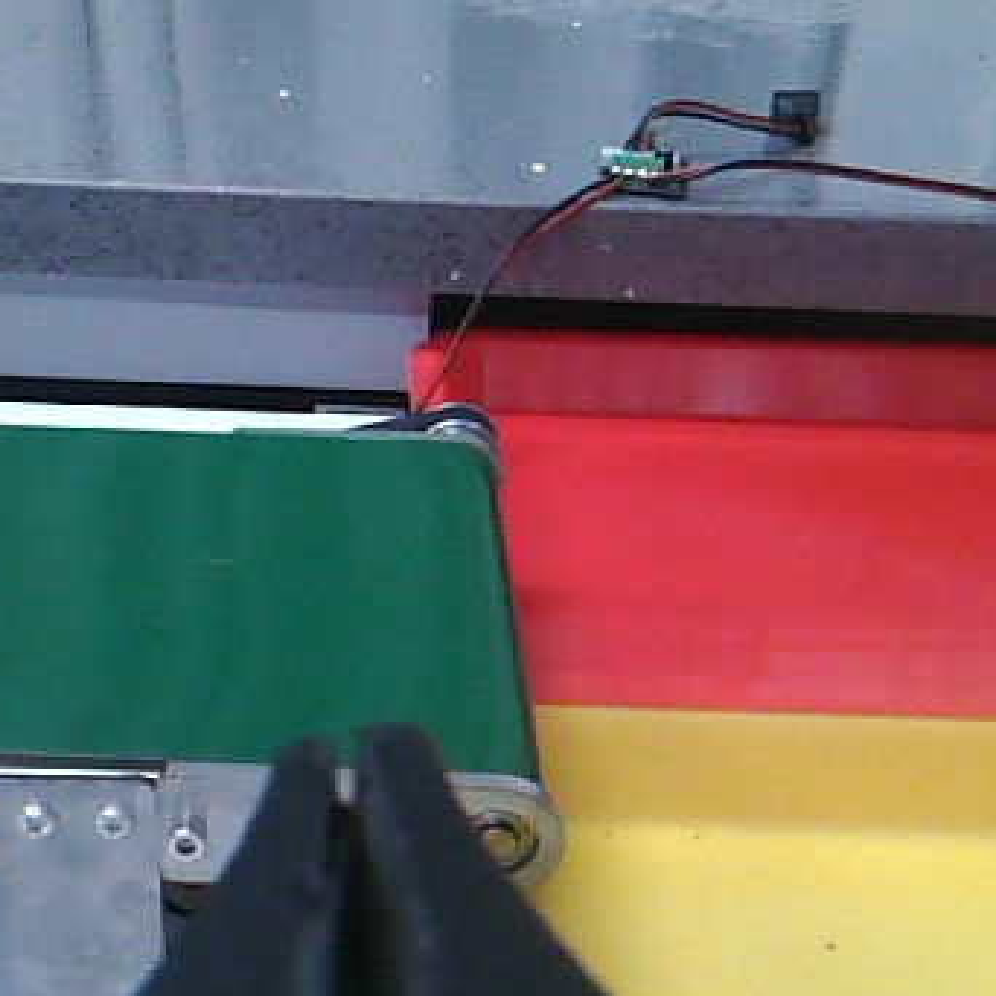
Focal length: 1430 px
How should I move — left/right, up/down — so the gripper aims at the yellow tray at x=968, y=953 in cm? Reply in plain English. -> 14.3 centimeters right and 15.7 centimeters down, roughly.
What's the horizontal offset of the red tray at x=752, y=519 from the tool tip in this view in cm? Reply in plain English. -> 14.5 centimeters right, roughly.
Would a 20 centimeters advance of the TCP along its approach vector fall short of the red tray at x=752, y=519? (Y/N) -> Y
